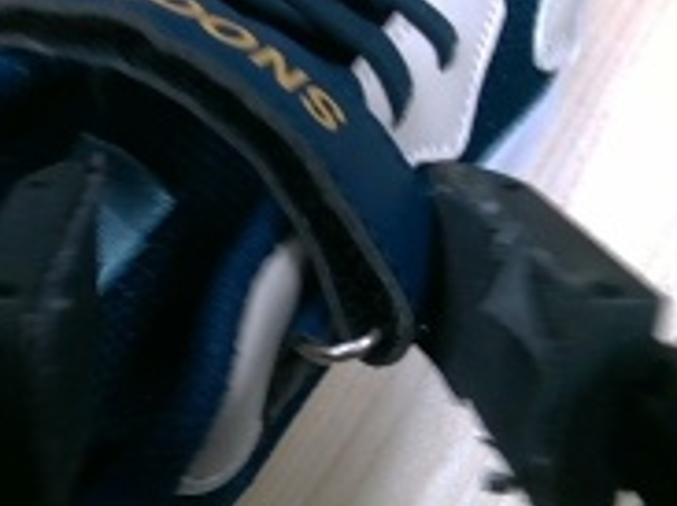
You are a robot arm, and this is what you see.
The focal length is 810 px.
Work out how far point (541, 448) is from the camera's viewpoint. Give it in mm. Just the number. 81
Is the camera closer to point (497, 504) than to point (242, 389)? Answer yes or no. No.
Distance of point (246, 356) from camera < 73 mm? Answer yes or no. No.
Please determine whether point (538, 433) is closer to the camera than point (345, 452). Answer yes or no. Yes.
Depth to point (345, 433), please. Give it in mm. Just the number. 173
